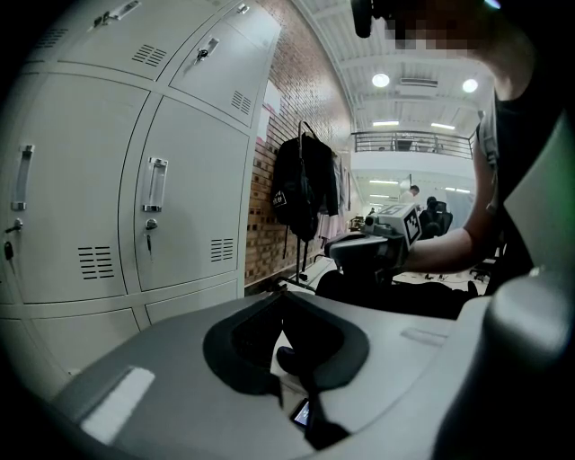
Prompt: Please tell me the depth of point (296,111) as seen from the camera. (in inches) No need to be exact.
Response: Around 50 inches

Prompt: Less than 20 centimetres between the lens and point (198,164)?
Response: No

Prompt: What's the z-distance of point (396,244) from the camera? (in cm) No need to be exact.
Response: Around 18 centimetres

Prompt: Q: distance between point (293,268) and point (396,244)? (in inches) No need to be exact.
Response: Around 62 inches

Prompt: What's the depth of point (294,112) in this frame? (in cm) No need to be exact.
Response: Around 124 centimetres

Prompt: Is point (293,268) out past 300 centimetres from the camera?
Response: No

